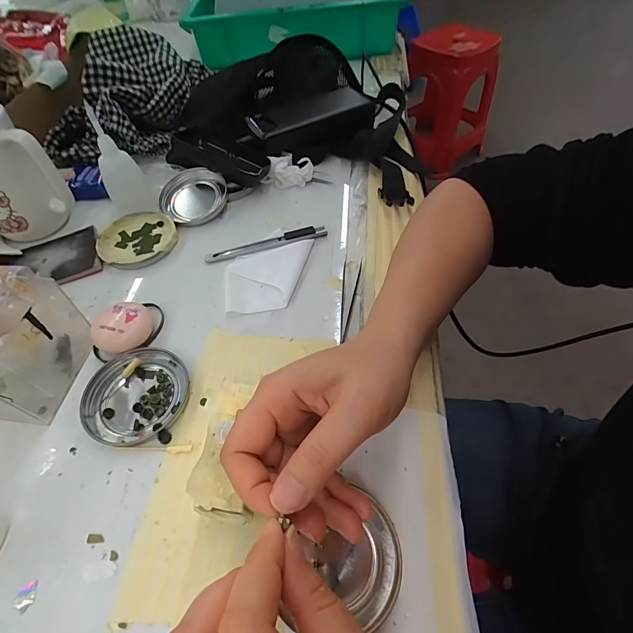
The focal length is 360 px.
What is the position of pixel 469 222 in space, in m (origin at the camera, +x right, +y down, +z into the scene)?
(0.119, -0.074, 0.292)

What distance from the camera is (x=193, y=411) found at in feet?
0.881

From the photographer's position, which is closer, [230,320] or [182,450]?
[182,450]

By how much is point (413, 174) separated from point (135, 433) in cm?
39.4

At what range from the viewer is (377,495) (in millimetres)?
230

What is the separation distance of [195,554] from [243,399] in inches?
3.81

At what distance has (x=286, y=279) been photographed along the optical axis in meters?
0.341

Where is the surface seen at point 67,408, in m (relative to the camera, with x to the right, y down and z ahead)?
(-0.193, 0.071, 0.269)

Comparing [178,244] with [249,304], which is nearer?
[249,304]

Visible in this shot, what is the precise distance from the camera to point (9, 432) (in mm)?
262

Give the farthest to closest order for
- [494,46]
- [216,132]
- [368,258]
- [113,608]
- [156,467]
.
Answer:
[494,46], [216,132], [368,258], [156,467], [113,608]

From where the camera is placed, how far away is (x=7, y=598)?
7.87 inches

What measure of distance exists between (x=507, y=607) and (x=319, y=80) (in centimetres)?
68.9

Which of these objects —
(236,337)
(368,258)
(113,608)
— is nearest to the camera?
(113,608)

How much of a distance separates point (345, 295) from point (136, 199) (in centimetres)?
26.6

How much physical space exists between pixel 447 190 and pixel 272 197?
19.4 cm

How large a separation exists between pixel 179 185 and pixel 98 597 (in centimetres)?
38.0

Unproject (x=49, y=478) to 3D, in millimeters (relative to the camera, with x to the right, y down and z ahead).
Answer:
(-187, 113, 241)

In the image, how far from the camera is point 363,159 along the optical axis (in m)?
0.458

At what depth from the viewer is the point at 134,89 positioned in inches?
17.26

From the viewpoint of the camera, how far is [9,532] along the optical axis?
221mm

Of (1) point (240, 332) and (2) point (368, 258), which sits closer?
(1) point (240, 332)

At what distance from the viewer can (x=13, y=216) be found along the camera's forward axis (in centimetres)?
35.9
